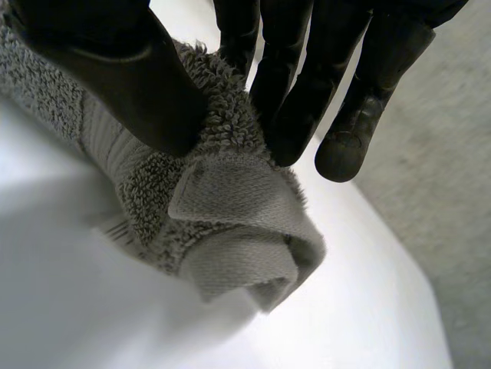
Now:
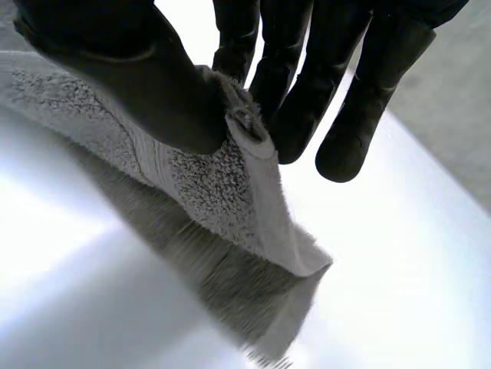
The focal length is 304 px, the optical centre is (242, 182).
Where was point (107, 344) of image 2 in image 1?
out of view
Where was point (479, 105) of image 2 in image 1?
[384, 125]
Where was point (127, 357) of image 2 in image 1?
out of view
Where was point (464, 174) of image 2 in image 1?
[370, 190]
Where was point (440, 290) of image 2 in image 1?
[364, 295]
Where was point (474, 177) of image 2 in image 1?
[378, 193]
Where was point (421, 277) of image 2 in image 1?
[346, 279]
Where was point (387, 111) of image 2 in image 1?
hidden
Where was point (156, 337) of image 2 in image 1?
out of view
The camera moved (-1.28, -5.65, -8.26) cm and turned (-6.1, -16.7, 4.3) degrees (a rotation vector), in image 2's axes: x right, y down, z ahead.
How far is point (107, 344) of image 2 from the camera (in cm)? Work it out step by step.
In image 1: out of view, so can't triangulate
Depth by eye ≈ 18.0 cm
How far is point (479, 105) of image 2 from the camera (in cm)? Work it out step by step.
In image 1: (384, 125)
Lens distortion: small
Without the rotation = (384, 125) rotated by (6.1, 16.7, -4.3) degrees = (513, 57)
Shift in y = 57 - 105 = -48 px
Pixels from centre = 57 - 182 = -125 px
Depth = (focal length · move down - pixels from centre · move ahead) / shift = (304 · (-5.65) - (-125) · (-8.26)) / (-48) = (-1717.6 - 1032.5) / (-48) = -2750.1 / (-48) = 57.3 cm
